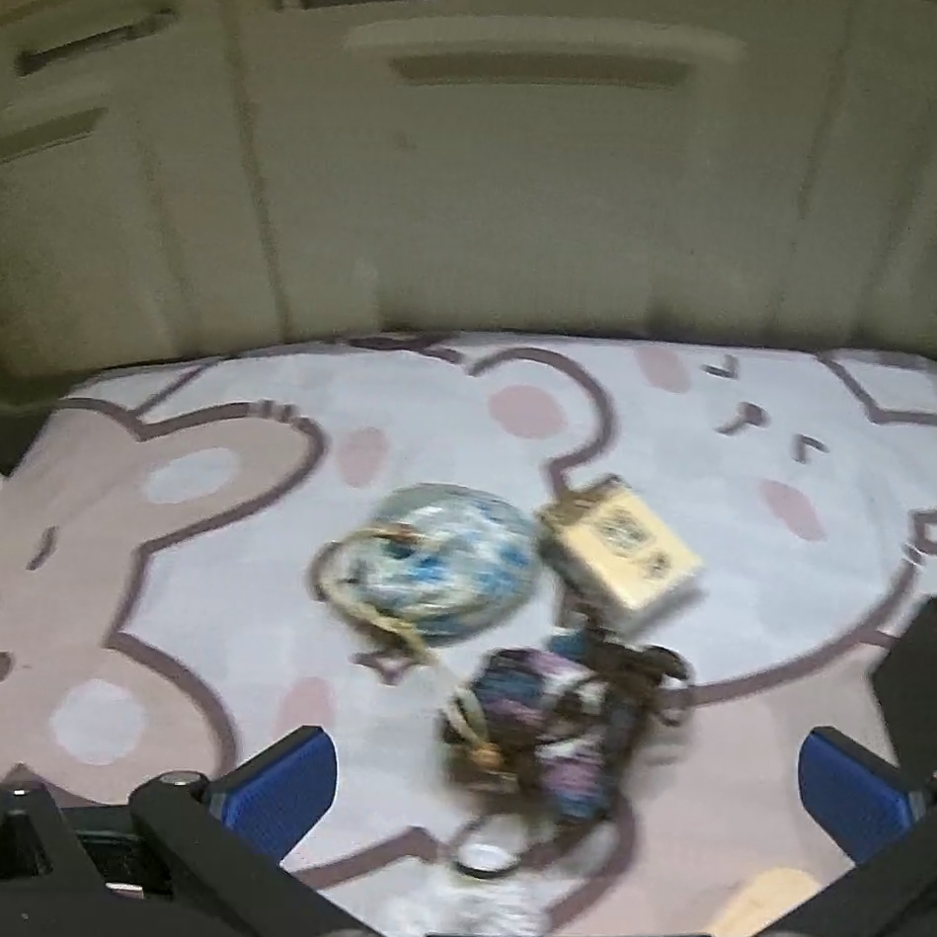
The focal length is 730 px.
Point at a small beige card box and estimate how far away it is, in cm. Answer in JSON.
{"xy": [627, 558], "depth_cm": 37.1}
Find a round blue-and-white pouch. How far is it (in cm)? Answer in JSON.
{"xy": [440, 570], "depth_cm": 35.2}
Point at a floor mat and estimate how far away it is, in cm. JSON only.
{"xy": [764, 436], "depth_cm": 47.2}
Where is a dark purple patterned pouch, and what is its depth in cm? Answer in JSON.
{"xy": [558, 732], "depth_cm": 28.6}
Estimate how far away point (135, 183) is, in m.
0.368
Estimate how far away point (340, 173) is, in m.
0.392
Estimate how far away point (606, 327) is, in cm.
51.8
